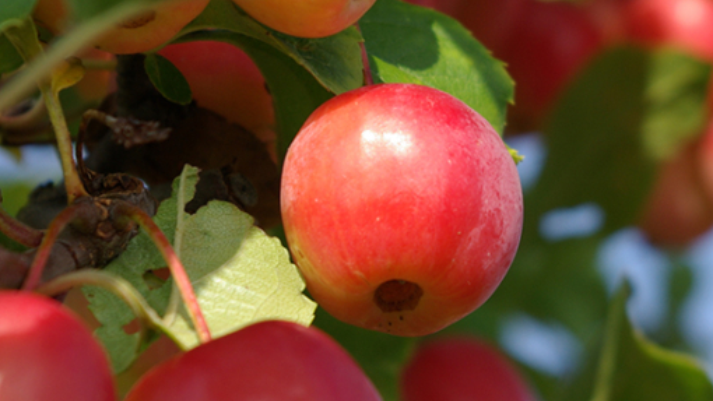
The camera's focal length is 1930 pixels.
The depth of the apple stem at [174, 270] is 245 millimetres.
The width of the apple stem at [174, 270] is 2 millimetres.
